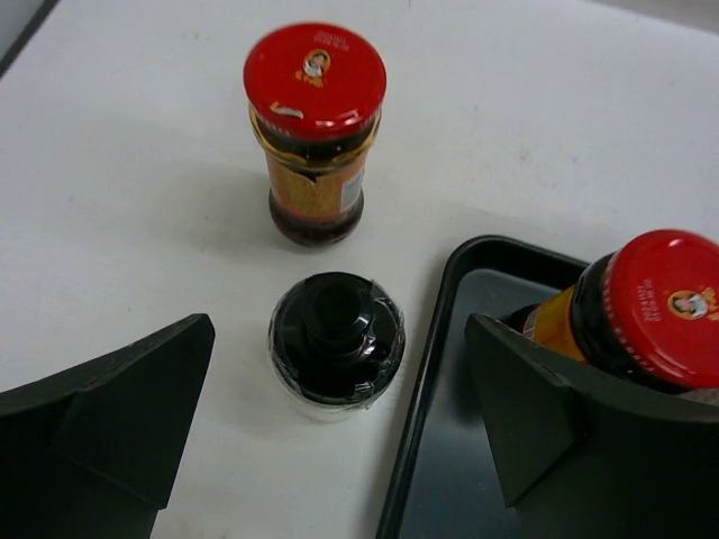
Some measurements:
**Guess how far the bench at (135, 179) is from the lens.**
0.324 metres.

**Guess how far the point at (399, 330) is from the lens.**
0.186 metres.

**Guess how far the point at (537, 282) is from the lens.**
0.316 metres.

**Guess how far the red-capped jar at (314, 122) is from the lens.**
0.190 metres.

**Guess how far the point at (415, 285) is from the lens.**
0.310 metres.

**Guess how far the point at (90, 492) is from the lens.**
0.083 metres.

